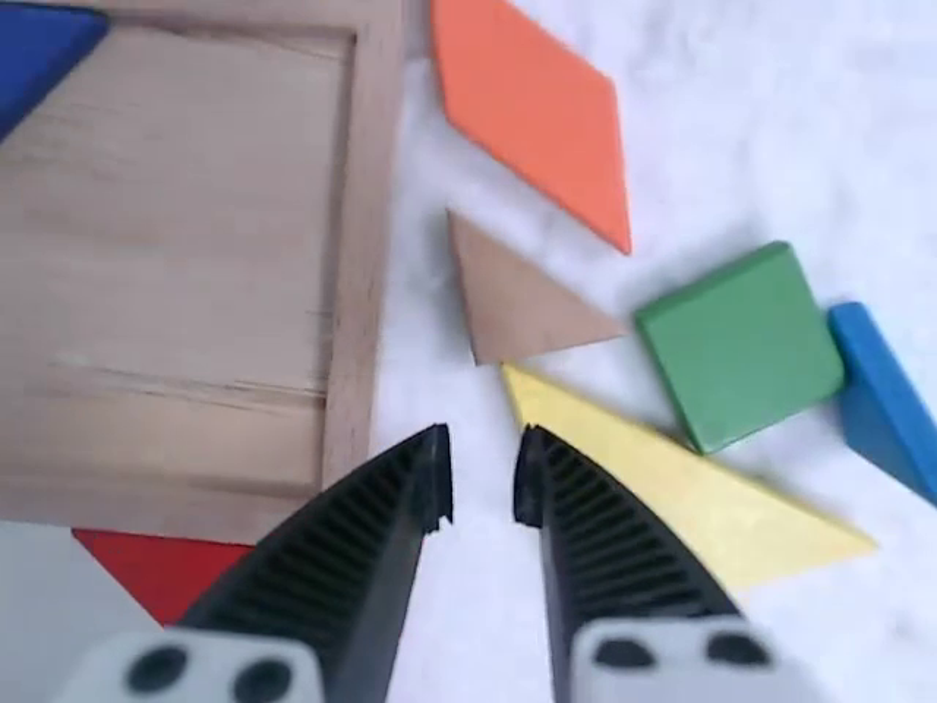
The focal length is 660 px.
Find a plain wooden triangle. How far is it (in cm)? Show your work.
Location: (513, 300)
Endpoints: (479, 364), (541, 269)
Size in pixels = √((541 − 479)² + (364 − 269)²) = 113 px
Actual size ≈ 2.5 cm
Depth = focal length × actual size ÷ size in pixels = 660 × 2.5 ÷ 113 = 14.6 cm
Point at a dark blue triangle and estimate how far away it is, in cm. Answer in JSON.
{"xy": [37, 60], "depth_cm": 13.6}
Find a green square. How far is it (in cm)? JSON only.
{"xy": [740, 344], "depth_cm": 14.2}
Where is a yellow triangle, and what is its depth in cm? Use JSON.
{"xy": [688, 475], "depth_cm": 15.1}
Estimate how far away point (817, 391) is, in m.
0.144
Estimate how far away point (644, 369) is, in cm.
15.4
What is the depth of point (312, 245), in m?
0.148
